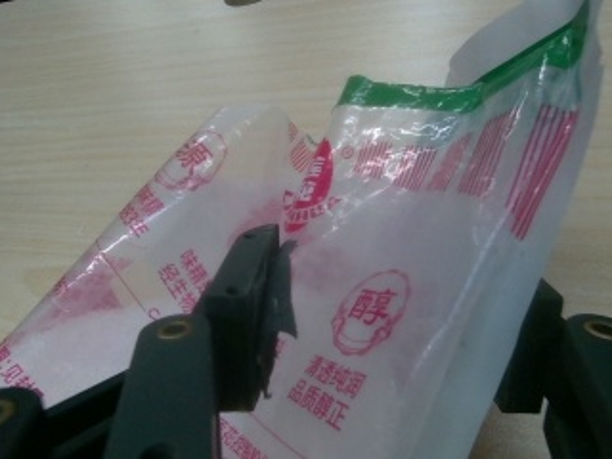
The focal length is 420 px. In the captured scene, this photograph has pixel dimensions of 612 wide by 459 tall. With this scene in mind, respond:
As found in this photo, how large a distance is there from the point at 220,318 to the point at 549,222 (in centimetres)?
6.0

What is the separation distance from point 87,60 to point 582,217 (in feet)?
1.180

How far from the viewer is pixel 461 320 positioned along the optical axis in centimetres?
6.8

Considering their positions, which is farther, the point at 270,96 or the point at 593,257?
the point at 270,96

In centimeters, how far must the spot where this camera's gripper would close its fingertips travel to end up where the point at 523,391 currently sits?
5.1

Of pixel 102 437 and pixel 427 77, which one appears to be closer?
pixel 102 437

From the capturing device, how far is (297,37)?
271 millimetres

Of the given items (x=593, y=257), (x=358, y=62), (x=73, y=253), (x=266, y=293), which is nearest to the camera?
(x=266, y=293)

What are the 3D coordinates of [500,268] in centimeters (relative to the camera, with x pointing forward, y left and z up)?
(7.0, -3.3, -0.7)

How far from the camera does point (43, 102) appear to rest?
311mm

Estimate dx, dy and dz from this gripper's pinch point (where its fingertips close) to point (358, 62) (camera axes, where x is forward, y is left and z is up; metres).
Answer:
(0.124, -0.016, 0.102)

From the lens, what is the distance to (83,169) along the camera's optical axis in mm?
241

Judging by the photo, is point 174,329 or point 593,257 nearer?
point 174,329

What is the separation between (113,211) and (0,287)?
0.060 m

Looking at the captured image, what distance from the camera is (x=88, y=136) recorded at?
0.863 feet

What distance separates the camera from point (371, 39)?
0.247 meters

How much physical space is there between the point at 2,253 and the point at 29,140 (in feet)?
0.330

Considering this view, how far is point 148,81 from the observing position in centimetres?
28.7

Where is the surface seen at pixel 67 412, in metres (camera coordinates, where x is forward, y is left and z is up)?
(0.062, 0.035, -0.027)

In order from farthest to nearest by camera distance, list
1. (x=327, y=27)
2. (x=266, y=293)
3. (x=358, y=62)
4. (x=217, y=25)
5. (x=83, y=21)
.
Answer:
(x=83, y=21) > (x=217, y=25) > (x=327, y=27) > (x=358, y=62) > (x=266, y=293)

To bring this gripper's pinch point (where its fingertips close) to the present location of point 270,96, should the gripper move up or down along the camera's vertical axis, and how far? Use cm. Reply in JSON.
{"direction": "up", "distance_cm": 8.2}

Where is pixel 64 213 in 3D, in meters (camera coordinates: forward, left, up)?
(0.221, 0.126, 0.008)

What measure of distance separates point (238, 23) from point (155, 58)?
0.065 metres

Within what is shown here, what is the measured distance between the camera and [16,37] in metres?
0.415

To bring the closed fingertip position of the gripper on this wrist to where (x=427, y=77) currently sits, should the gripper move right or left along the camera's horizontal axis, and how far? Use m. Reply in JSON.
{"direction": "right", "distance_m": 0.048}

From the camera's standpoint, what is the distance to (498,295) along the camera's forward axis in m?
0.069
